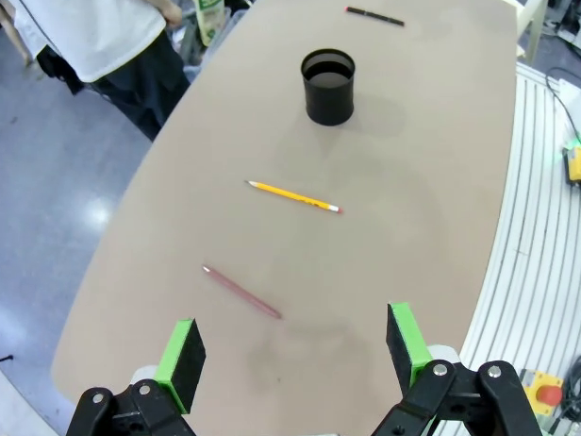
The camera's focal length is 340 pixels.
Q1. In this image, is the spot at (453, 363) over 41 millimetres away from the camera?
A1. Yes

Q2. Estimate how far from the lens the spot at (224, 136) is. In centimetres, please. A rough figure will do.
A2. 58 centimetres

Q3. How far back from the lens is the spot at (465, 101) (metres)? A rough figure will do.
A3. 0.54 metres

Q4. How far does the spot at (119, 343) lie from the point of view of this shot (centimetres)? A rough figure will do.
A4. 48 centimetres

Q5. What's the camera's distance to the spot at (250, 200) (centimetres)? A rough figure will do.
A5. 53 centimetres

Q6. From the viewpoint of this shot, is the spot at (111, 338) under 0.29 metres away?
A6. No

